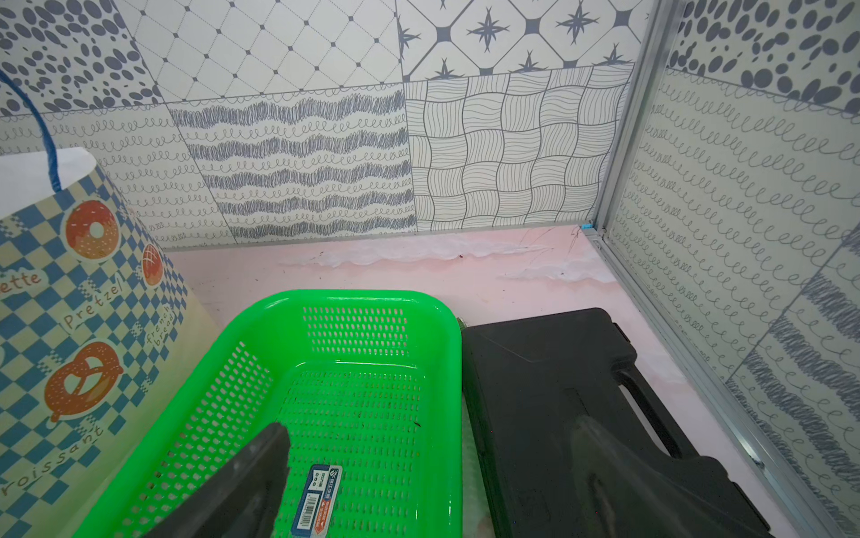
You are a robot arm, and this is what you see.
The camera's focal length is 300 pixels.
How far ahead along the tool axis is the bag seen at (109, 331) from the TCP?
136 mm

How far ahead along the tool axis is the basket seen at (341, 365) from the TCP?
240 mm

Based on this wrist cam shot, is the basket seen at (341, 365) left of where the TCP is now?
yes

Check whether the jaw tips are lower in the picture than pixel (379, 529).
no

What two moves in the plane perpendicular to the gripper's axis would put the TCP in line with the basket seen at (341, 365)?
left 115 mm / down 206 mm

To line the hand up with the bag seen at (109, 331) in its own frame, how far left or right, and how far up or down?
left 267 mm / down 72 mm

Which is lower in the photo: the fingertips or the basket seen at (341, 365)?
the fingertips

